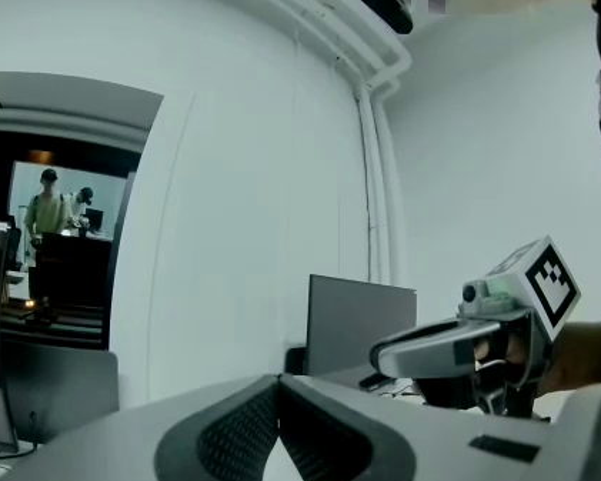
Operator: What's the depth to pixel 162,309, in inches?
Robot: Roughly 19.3 in from the viewpoint.
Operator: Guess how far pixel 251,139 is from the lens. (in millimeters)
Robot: Pixel 251,139 sits about 819 mm away.
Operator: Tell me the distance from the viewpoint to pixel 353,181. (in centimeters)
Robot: Pixel 353,181 sits about 121.4 cm away.
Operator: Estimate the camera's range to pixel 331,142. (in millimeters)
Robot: Maybe 1169 mm.
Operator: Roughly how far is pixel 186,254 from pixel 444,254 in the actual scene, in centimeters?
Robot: About 130.8 cm.
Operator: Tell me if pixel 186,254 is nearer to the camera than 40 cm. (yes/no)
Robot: no
